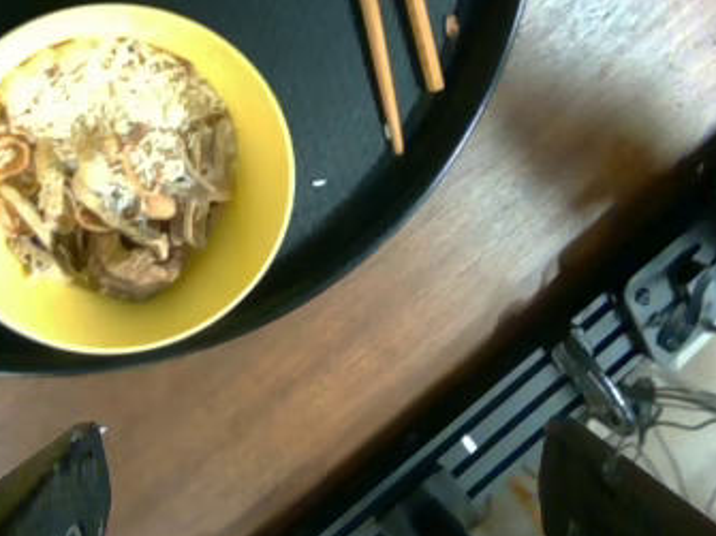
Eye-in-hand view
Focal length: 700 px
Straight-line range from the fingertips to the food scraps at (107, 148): 0.187m.
